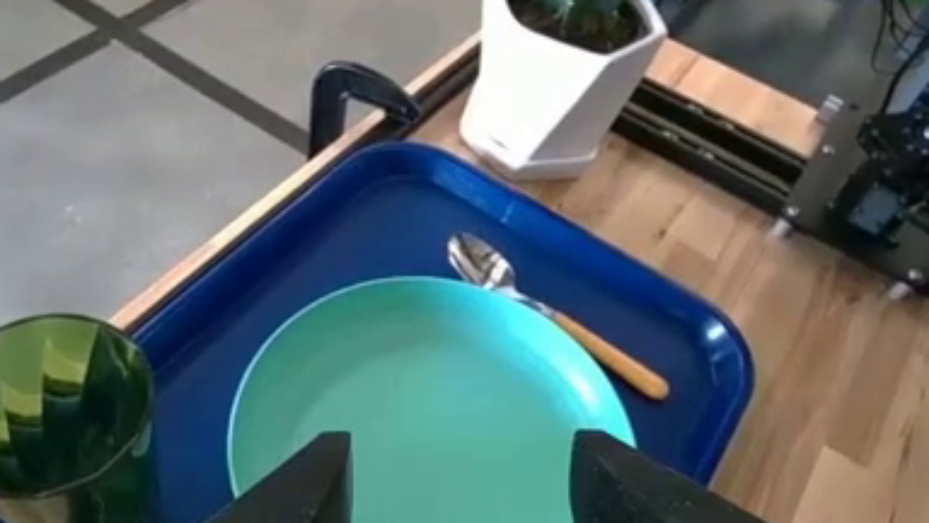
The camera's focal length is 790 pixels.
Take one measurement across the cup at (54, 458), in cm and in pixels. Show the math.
Physical size ≈ 8.9 cm
Opposite edges: (0, 517), (146, 362)
Size in pixels = √((146 − 0)² + (517 − 362)²) = 213 px
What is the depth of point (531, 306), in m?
0.595
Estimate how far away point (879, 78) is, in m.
2.234
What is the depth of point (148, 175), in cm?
188.0
